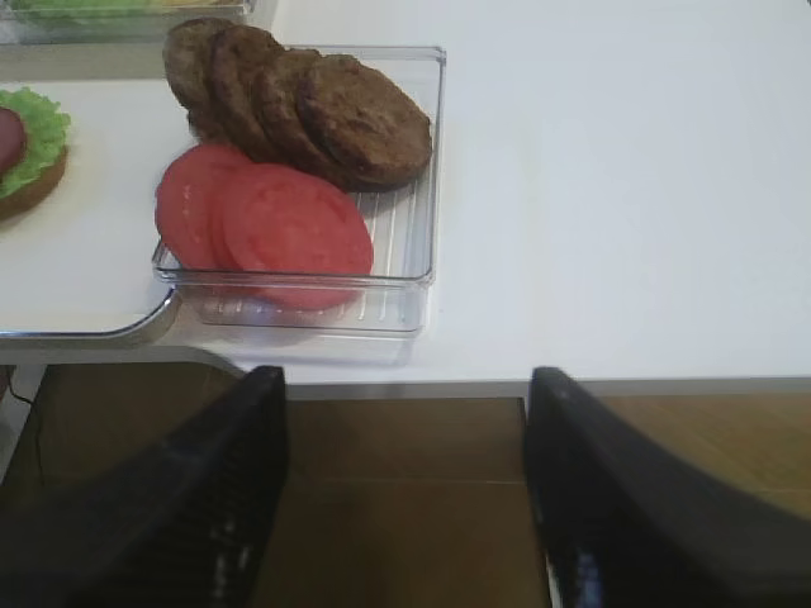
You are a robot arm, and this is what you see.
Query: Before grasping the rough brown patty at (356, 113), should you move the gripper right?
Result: no
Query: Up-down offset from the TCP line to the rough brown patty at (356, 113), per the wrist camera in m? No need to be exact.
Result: 0.03 metres up
